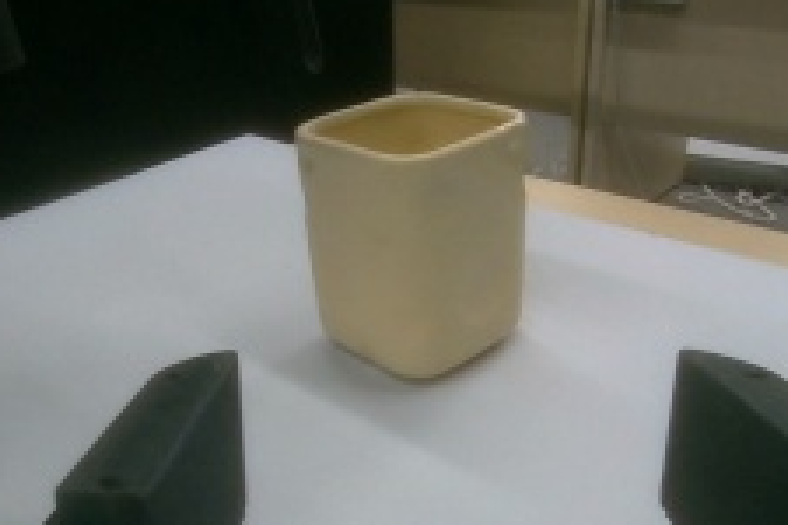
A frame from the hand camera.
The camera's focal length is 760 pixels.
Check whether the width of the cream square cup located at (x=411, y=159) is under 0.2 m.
yes

